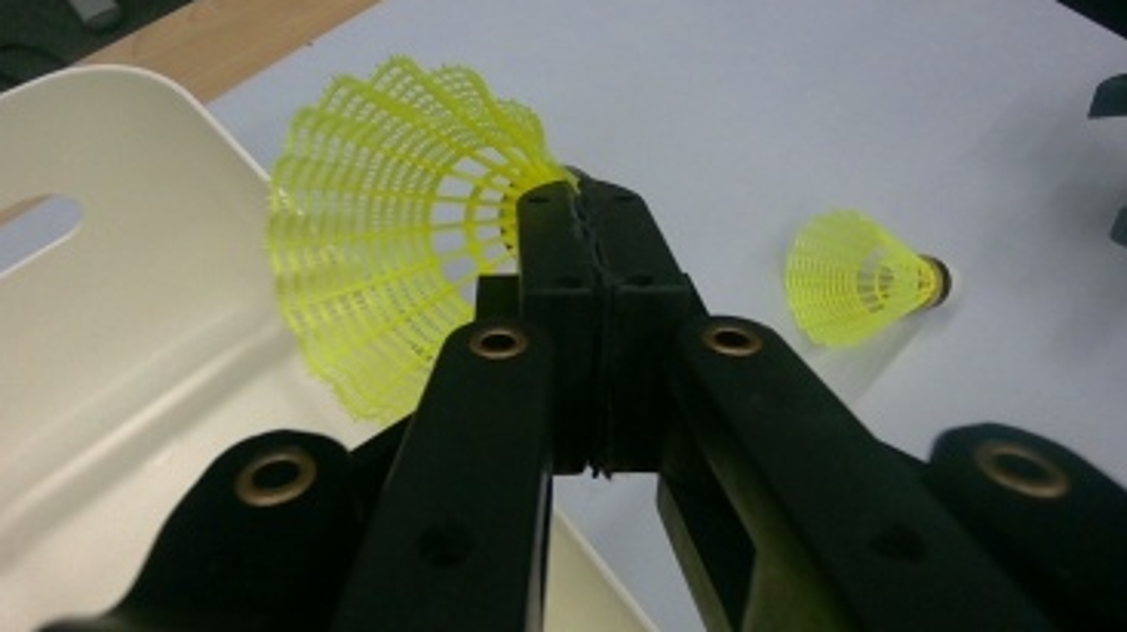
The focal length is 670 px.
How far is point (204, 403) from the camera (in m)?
0.30
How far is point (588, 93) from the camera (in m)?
0.40
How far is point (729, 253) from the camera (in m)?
0.35
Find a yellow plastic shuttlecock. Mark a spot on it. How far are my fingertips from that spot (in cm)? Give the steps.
Where the fingertips would meet: pixel (557, 235), depth ≈ 10.8 cm
Yellow plastic shuttlecock: pixel (861, 280), depth ≈ 33.7 cm
Ahead = object depth - fingertip depth = 33.7 - 10.8 = 22.9 cm
Right of the fingertips ≈ 16.4 cm
Down from the fingertips ≈ 1.3 cm
Straight-line distance = sqrt(ahead^2 + right^2 + down^2) = sqrt(22.9^2 + 16.4^2 + 1.3^2) = 28.2 cm
